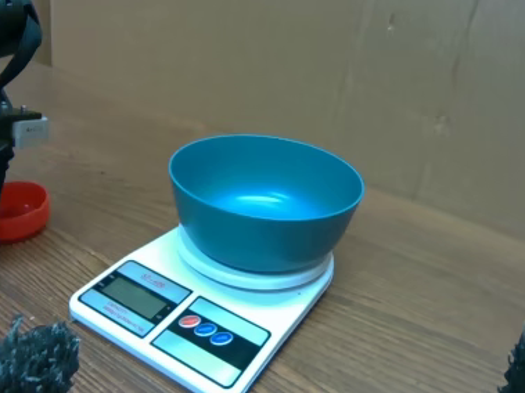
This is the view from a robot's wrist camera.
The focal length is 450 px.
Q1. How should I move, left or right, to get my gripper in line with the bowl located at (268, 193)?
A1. left

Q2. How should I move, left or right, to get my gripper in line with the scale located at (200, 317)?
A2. left

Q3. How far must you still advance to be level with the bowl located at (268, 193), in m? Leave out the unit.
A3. 0.351

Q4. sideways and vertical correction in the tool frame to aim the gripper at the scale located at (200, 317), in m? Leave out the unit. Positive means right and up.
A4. [-0.073, -0.156]

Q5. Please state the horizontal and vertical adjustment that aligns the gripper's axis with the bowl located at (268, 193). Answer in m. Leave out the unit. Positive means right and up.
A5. [-0.032, -0.130]

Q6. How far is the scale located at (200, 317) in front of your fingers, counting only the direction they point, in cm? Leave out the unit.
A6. 19.1

